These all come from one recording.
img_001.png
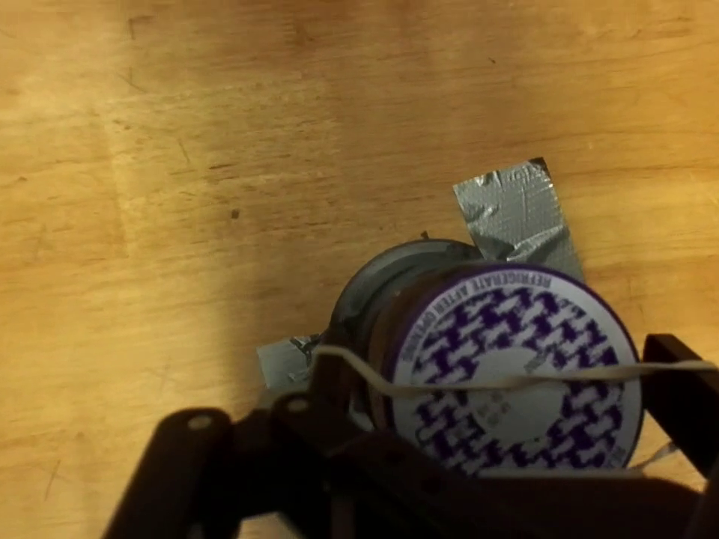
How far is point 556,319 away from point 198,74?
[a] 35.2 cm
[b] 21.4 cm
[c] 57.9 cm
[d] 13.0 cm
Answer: [b]
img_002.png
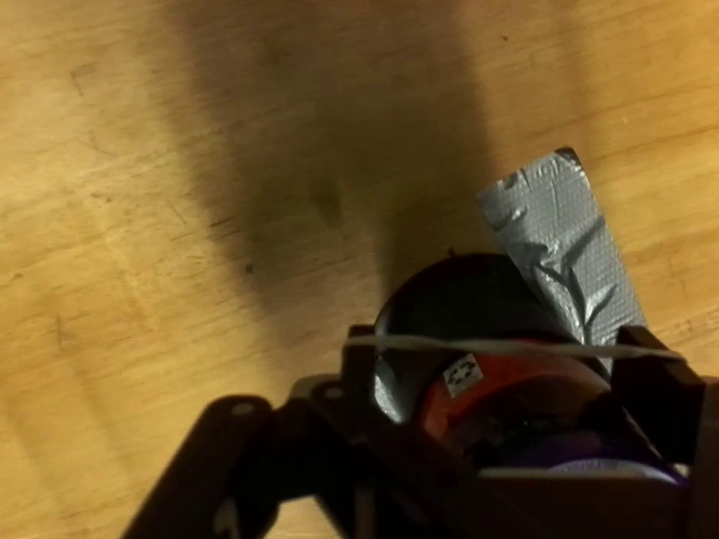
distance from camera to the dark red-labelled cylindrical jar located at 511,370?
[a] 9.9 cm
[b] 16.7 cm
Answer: [b]
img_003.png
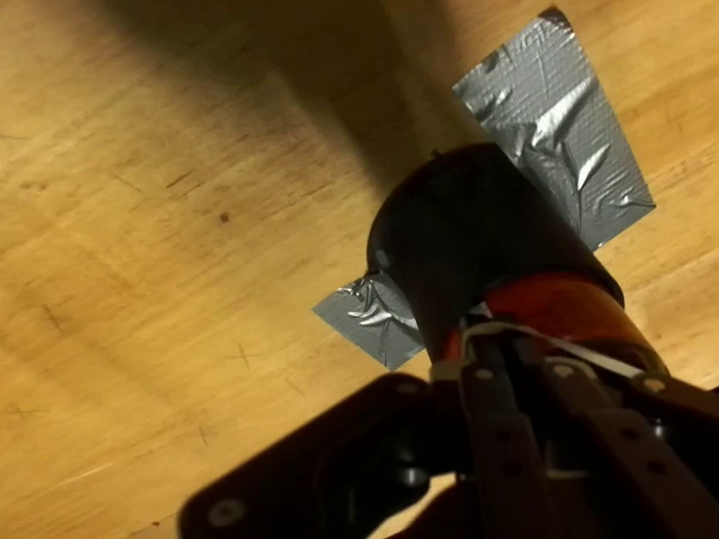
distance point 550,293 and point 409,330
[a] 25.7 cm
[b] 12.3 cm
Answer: [b]
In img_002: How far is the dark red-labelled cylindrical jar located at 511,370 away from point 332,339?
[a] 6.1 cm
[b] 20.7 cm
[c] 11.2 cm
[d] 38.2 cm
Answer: [c]
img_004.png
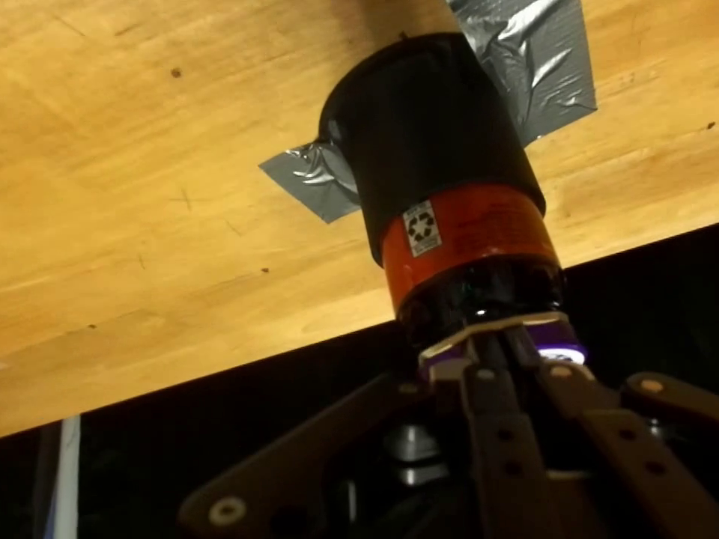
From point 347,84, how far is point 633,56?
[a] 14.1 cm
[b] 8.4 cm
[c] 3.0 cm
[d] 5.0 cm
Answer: [a]
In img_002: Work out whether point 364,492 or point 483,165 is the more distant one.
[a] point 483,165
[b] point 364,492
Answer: [a]
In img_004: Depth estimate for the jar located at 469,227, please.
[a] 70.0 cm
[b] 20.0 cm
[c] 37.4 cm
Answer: [b]
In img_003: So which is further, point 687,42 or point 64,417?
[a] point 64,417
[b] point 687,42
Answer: [a]
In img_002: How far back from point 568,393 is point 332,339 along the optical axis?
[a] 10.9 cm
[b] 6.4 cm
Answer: [a]
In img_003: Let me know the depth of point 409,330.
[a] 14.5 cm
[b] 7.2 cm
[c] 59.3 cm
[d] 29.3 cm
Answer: [d]
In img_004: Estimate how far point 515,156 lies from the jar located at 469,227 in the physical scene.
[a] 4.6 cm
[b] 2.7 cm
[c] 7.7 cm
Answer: [a]
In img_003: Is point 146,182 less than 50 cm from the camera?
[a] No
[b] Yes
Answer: [b]
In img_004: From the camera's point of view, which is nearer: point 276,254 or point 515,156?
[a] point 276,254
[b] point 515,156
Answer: [b]
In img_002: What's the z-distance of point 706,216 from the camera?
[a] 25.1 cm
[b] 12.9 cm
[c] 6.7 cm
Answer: [a]
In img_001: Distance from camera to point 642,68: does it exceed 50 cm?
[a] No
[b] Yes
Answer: [a]
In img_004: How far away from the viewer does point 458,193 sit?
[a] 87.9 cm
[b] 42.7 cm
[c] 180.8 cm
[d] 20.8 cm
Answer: [d]
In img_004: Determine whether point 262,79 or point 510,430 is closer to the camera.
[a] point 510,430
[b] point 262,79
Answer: [a]
